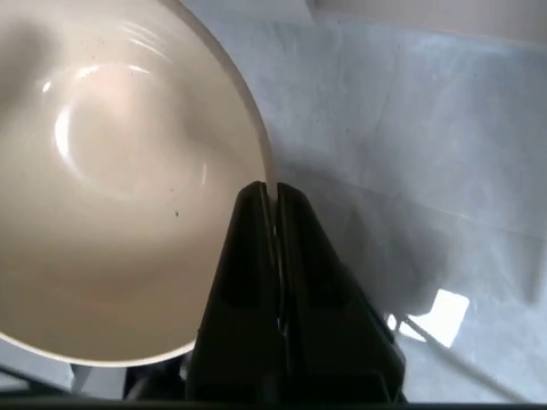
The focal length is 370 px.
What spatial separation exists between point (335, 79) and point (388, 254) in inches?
12.47

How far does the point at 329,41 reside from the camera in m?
0.627

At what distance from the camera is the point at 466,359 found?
0.675 meters

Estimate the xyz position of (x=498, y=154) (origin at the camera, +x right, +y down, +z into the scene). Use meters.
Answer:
(0.342, -0.078, 0.595)

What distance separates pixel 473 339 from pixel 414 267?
0.519 ft

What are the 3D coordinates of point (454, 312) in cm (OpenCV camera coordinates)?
(30.8, 18.5, 66.5)

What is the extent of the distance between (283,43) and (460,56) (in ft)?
0.913

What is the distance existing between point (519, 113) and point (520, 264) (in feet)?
0.774

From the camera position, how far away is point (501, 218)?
61.2 centimetres

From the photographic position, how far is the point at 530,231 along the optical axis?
605mm

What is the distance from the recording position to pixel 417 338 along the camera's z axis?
0.691 metres

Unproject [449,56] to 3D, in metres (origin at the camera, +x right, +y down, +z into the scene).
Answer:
(0.266, -0.226, 0.586)

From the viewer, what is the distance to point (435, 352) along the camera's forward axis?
68.6 cm

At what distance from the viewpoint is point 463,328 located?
0.665 metres

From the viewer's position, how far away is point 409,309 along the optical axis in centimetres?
68.2

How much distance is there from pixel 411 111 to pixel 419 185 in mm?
121

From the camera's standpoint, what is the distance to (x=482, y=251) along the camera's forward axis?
0.630 m

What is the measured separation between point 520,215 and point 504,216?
0.83 inches
